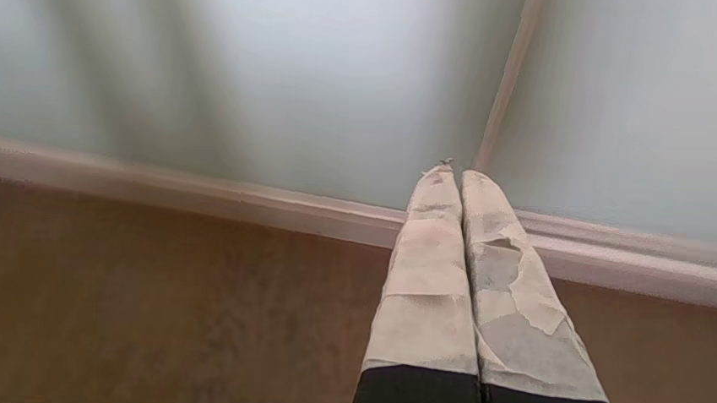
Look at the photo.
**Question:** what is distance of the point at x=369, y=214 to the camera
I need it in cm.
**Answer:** Around 81.6 centimetres.

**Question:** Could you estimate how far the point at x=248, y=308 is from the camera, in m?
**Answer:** 0.802 metres.

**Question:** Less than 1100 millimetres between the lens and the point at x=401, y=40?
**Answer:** Yes.

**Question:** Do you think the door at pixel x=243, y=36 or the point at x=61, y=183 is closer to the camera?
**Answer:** The door at pixel x=243, y=36, it seems.

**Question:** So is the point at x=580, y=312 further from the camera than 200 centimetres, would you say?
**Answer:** No.

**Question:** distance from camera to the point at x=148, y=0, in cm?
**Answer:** Around 58.2 centimetres.

